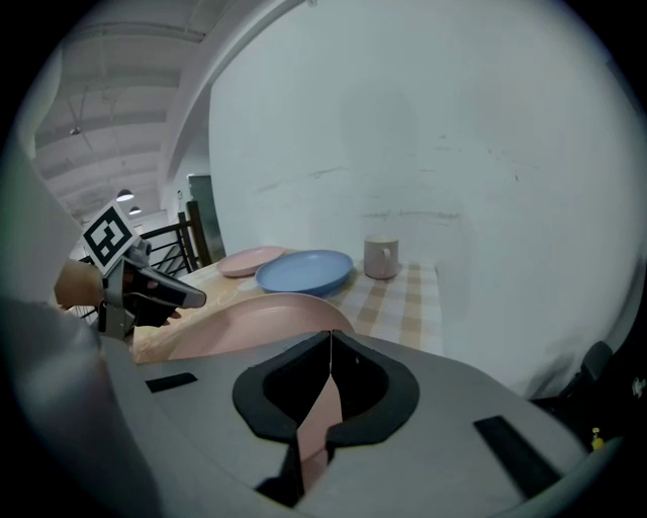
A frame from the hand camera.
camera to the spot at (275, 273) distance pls ~0.412 metres.
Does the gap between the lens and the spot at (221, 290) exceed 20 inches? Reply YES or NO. NO.
